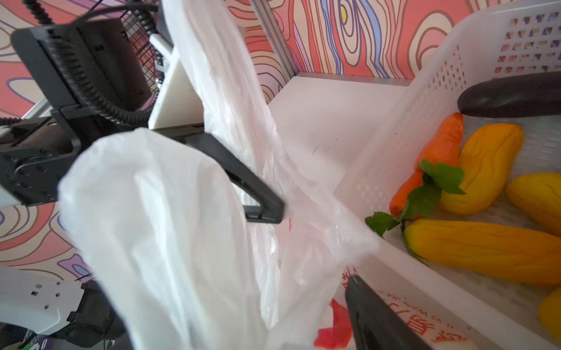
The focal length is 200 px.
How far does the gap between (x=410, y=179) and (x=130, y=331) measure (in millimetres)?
314

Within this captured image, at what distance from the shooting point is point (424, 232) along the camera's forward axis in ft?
0.704

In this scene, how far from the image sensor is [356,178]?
0.238 meters

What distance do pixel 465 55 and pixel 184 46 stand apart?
39.1cm

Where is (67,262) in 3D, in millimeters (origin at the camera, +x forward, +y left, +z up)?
(611, 630, -257)

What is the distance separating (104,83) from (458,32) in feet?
1.396

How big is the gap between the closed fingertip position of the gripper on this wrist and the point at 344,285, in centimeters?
19.2

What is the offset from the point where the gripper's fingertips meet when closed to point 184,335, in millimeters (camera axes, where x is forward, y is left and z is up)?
(-22, 30, -5)

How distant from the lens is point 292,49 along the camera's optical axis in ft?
2.193

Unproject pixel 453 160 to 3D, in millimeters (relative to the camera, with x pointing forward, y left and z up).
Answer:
(230, -215, 15)

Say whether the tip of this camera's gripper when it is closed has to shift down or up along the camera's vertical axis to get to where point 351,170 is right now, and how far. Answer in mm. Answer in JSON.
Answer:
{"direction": "up", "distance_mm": 56}

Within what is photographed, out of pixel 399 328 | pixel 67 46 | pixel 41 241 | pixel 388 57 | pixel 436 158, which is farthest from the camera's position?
pixel 41 241

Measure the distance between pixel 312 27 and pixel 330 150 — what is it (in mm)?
353

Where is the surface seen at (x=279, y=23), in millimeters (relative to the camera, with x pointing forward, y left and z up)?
(626, -33, 452)

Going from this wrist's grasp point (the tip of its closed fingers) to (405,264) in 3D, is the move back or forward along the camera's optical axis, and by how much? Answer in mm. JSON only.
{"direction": "forward", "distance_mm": 73}

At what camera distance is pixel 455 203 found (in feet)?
0.729

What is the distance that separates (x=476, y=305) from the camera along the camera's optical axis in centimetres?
13.5

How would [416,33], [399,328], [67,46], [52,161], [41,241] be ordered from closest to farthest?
[399,328] < [67,46] < [52,161] < [416,33] < [41,241]

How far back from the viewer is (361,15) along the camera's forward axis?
16.59 inches

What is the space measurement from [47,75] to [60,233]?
66.4 cm

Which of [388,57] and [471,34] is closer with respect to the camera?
[471,34]

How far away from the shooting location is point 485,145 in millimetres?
229

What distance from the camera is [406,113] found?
25.6 cm

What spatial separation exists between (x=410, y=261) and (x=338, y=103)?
40.3 cm

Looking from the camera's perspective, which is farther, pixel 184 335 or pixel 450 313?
pixel 450 313

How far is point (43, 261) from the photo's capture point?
1.908 feet

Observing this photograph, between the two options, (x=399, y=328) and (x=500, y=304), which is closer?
(x=399, y=328)
